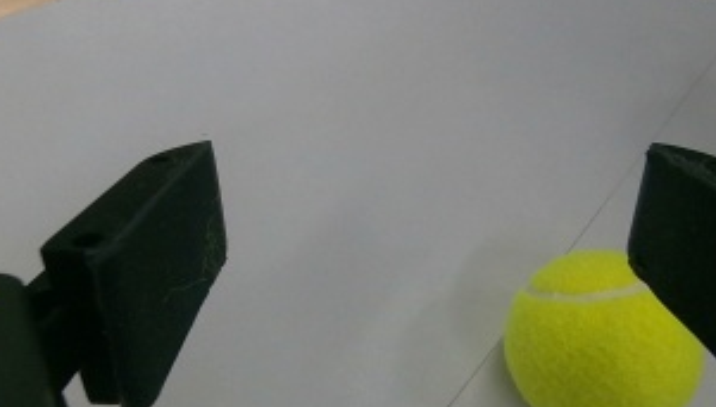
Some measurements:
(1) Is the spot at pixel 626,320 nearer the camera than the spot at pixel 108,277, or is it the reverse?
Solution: The spot at pixel 108,277.
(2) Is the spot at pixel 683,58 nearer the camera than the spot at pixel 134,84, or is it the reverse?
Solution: The spot at pixel 134,84.
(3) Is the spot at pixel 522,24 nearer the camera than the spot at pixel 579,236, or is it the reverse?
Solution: The spot at pixel 579,236.
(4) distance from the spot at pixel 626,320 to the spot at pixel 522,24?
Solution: ~0.252 metres.
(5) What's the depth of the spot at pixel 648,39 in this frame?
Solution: ~0.361 metres.
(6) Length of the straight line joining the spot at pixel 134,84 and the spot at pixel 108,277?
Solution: ~0.229 metres.
